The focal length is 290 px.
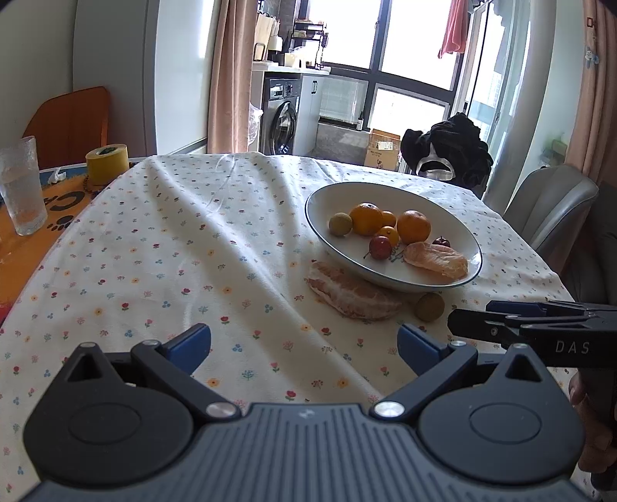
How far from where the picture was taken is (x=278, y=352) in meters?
0.200

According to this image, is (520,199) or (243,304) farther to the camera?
(520,199)

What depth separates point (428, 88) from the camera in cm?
222.4

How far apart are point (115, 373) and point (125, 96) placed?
1.063 m

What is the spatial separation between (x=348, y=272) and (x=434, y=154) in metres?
1.145

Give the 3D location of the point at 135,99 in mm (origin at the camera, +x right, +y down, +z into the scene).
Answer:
(-582, -539, 745)

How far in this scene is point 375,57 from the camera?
220.5 cm

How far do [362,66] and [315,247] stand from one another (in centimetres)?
280.8

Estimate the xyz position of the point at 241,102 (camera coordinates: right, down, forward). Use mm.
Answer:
(-294, -708, 1159)

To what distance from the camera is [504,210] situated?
1152mm

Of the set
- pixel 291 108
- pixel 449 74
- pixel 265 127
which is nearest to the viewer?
pixel 265 127

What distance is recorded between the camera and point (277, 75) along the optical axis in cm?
151.2

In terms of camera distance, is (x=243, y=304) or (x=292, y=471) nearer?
(x=292, y=471)

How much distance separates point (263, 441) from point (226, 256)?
0.228 m

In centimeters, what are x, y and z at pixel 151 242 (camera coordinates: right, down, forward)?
(-16.5, -1.6, 27.8)

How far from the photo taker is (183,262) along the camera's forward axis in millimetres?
261

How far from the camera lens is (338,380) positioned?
184 mm

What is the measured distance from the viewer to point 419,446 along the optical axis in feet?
0.152

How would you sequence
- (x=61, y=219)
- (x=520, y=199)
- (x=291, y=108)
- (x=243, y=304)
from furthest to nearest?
1. (x=291, y=108)
2. (x=520, y=199)
3. (x=61, y=219)
4. (x=243, y=304)

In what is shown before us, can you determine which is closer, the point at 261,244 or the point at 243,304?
the point at 243,304

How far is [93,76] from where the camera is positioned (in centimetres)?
70.8

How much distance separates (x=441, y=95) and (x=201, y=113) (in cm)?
231.9

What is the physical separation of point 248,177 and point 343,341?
0.322 metres
